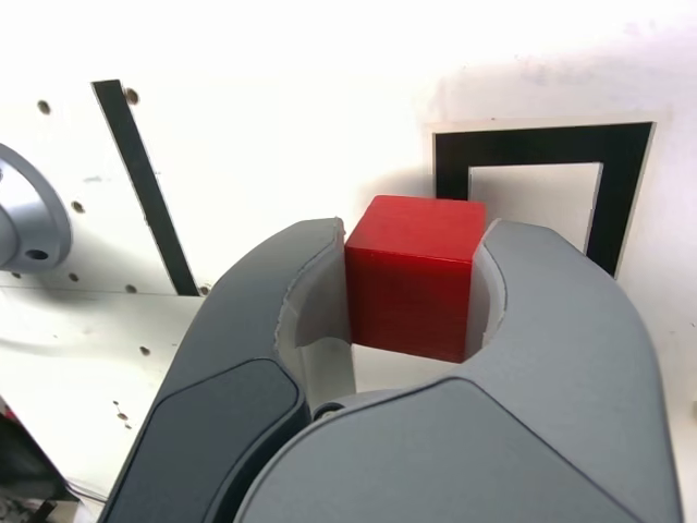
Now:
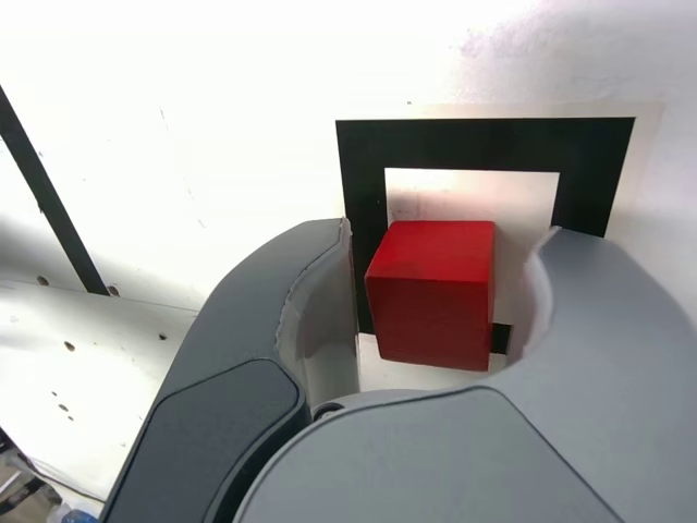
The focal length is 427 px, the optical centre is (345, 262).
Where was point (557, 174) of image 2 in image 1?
[599, 164]
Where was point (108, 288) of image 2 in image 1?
[199, 289]
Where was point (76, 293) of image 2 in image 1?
[165, 297]
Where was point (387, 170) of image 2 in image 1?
[470, 168]
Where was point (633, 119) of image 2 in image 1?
[650, 123]
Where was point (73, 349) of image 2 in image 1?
[148, 353]
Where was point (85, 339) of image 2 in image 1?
[163, 342]
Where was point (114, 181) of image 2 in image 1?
[226, 192]
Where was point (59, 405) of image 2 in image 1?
[118, 415]
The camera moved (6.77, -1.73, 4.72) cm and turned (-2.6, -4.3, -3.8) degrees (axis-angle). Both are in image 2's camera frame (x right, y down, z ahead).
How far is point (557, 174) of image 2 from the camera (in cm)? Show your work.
Same point in image 1: (599, 164)
Lens distortion: small
Without the rotation = (599, 164) rotated by (2.6, 4.3, 3.8) degrees = (655, 157)
Disparity in x = 655 - 557 = 98 px
Pixels from centre = 655 - 345 = 310 px
Depth = (focal length * move right - pixels from centre * move ahead) / disparity = (427 * 6.77 - 310 * 4.72) / 98 = (2890.79 - 1463.2) / 98 = 1427.59 / 98 = 14.6 cm
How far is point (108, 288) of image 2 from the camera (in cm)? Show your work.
Same point in image 1: (199, 289)
Lens distortion: small
Without the rotation = (199, 289) rotated by (2.6, 4.3, 3.8) degrees = (233, 261)
Disparity in x = 233 - 108 = 125 px
Pixels from centre = 233 - 345 = -112 px
Depth = (focal length * move right - pixels from centre * move ahead) / disparity = (427 * 6.77 - (-112) * 4.72) / 125 = (2890.79 - (-528.64)) / 125 = 3419.43 / 125 = 27.4 cm
